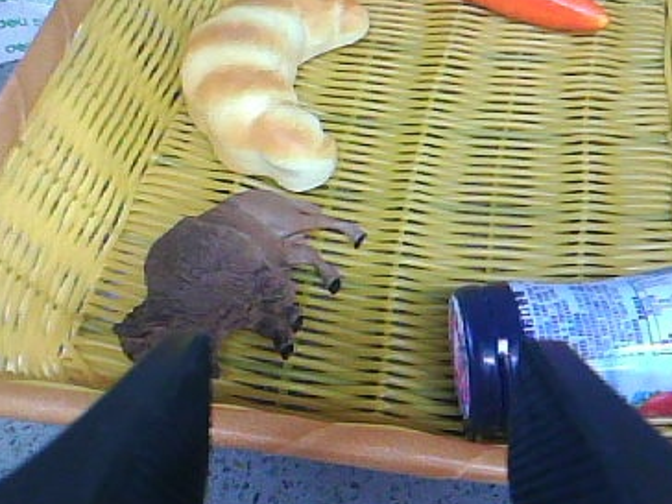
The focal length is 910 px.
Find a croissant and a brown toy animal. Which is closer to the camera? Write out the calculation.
Croissant: pixel (244, 56), depth ~ 36.9 cm
Brown toy animal: pixel (218, 268), depth ~ 31.4 cm
Comparison: 31.4 < 36.9
Answer: brown toy animal
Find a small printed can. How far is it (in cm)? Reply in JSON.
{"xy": [647, 331], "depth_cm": 28.1}
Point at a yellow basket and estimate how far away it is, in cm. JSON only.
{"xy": [510, 148], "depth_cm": 39.0}
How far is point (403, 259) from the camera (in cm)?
35.2
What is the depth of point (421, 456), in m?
0.233
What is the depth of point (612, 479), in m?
0.080
